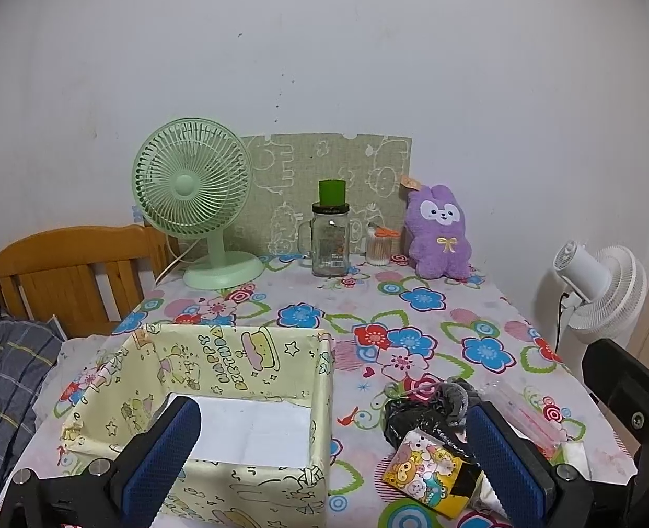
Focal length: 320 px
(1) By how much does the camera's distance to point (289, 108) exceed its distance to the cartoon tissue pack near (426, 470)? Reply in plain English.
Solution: Depth difference is 45.5 cm.
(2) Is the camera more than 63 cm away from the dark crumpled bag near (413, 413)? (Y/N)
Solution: N
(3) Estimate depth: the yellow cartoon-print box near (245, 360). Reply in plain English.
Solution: About 29.7 cm from the camera.
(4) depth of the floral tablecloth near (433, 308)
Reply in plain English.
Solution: The depth is 52.4 cm.
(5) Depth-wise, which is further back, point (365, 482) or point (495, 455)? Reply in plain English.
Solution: That would be point (365, 482).
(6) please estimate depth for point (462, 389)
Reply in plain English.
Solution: Looks like 26.7 cm.
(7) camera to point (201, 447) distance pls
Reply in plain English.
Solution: About 25.6 cm.
